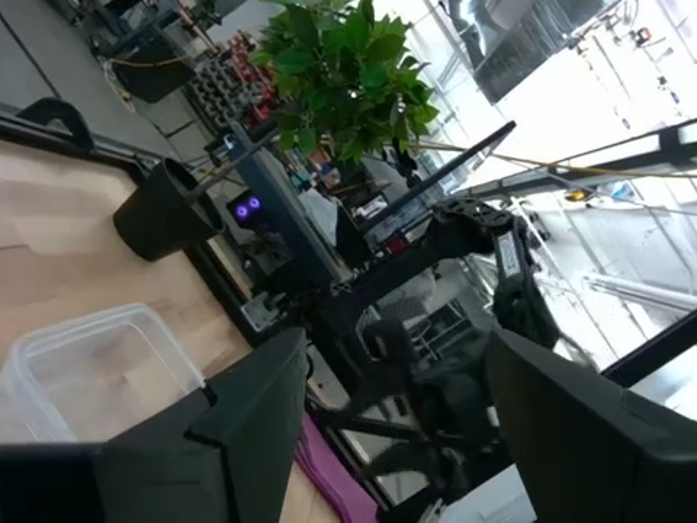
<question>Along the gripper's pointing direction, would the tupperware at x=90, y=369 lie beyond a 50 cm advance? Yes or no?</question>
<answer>No</answer>
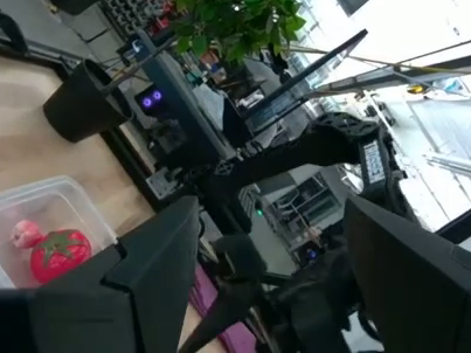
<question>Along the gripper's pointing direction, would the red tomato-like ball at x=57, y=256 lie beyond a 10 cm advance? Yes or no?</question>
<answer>Yes</answer>
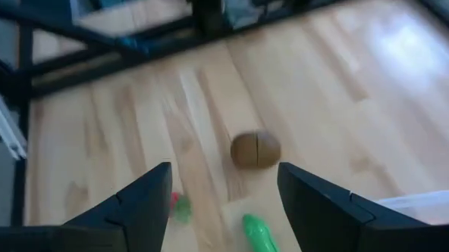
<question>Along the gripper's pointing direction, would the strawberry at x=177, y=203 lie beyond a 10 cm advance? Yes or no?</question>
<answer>Yes</answer>
